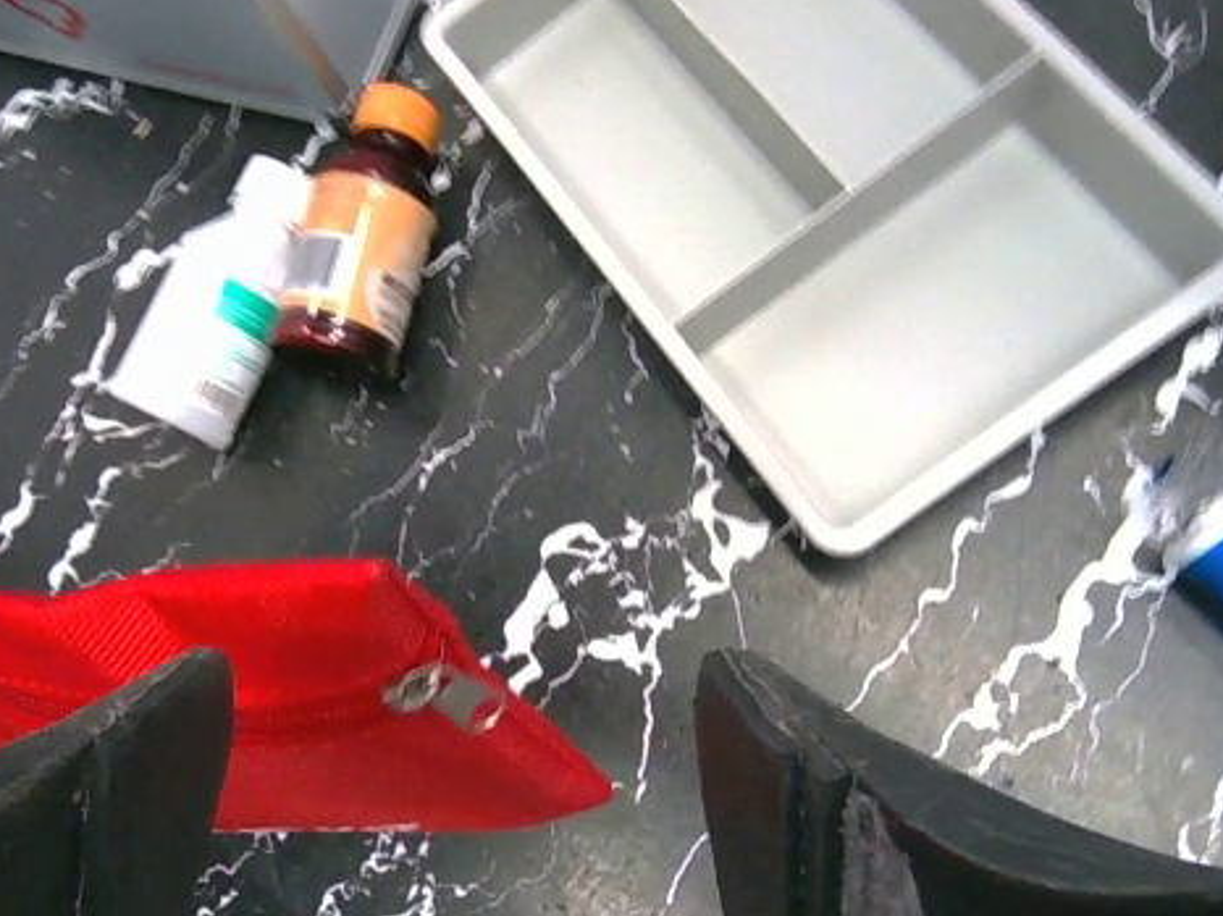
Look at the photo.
The width of the brown bottle is 41 mm.
In the real scene, the shallow grey divided tray near 888,221 and the brown bottle near 368,224 are separated by 169 mm, point to point.
The red pouch and the brown bottle differ in depth, and the closer of them is the red pouch.
